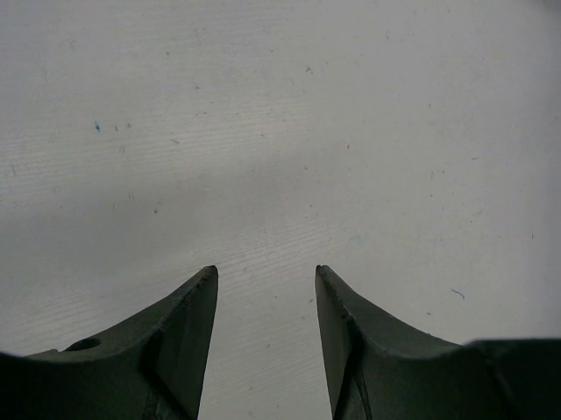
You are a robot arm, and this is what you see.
### Is the separation between the surface at [114, 321] and the camera under 40 centimetres?
Yep

### Work out how far the surface at [481, 180] is from the camera's viewpoint.
36.3 centimetres

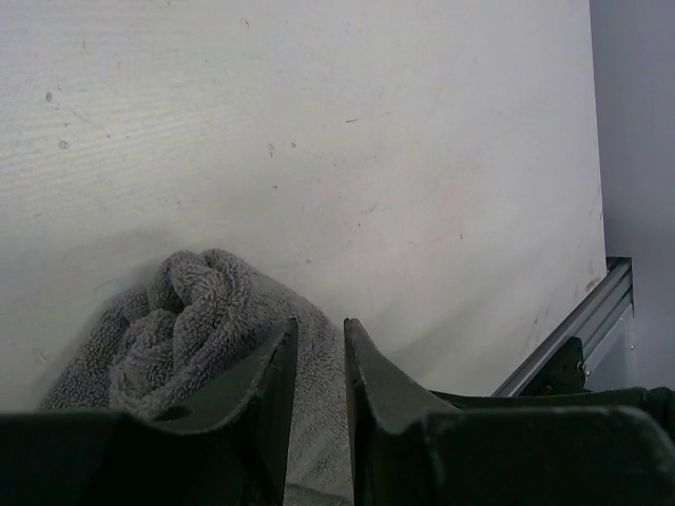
### Is the separation between the surface at [275, 299] and the camera under 10 centimetres?
Nope

### Work out how far the surface at [114, 50] is from the camera's viewpoint.
17.6 centimetres

